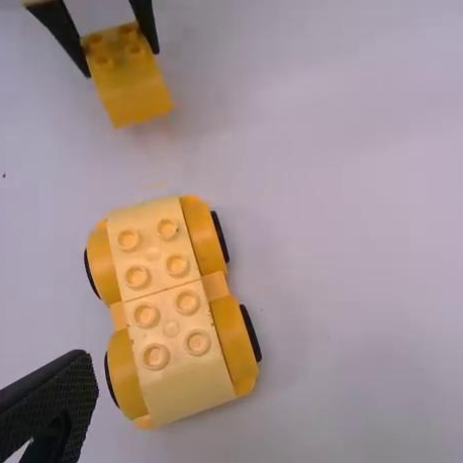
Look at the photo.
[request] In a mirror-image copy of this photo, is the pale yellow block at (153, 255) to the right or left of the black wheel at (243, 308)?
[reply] right
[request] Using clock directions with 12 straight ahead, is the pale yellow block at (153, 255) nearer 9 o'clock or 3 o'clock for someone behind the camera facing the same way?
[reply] 9 o'clock
